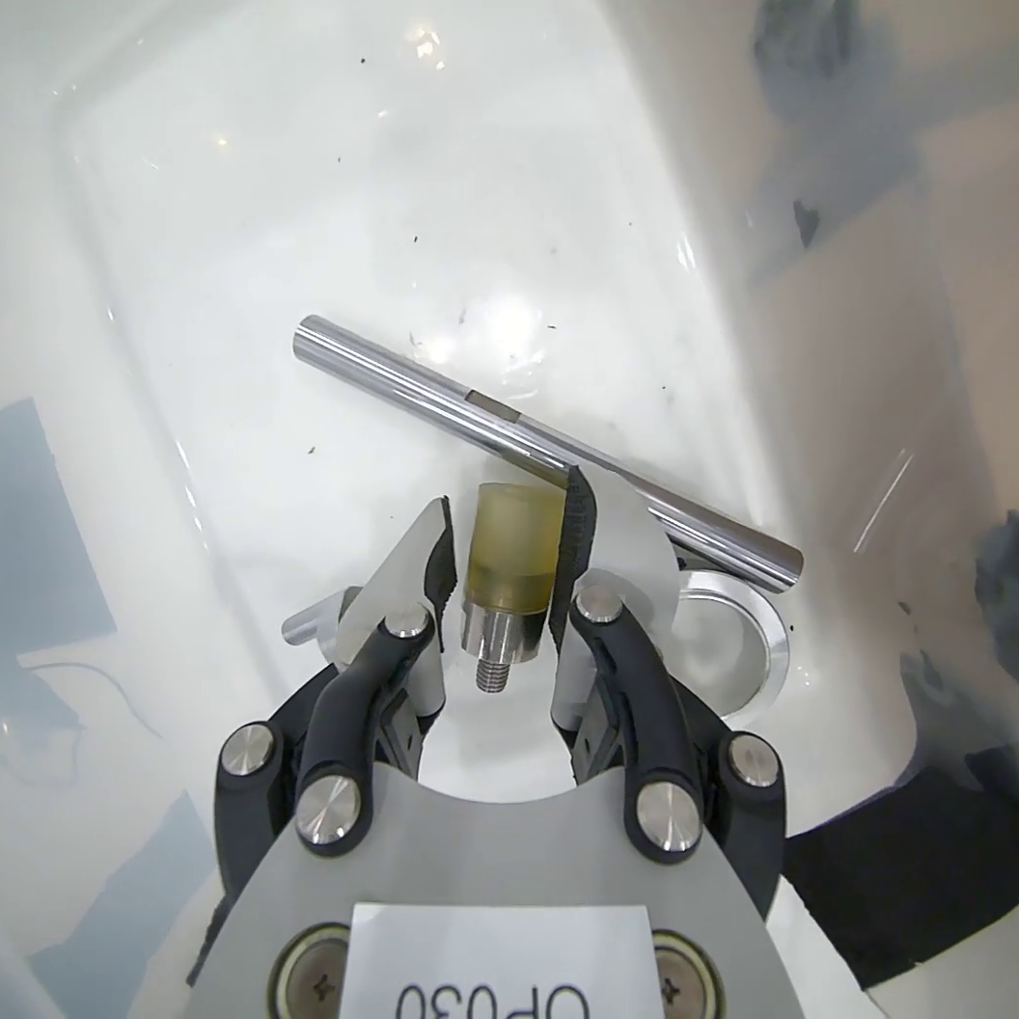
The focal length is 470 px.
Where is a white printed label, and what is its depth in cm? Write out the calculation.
Pixel: (506, 960)
Endpoints: (347, 961), (655, 961)
Apparent size = 655 - 347 = 308 px
Real size ≈ 3.2 cm
Depth = focal length × real size / apparent size = 470 × 3.2 / 308 = 4.9 cm
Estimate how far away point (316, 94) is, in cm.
13.3
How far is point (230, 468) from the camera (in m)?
0.157
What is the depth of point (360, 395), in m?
0.146
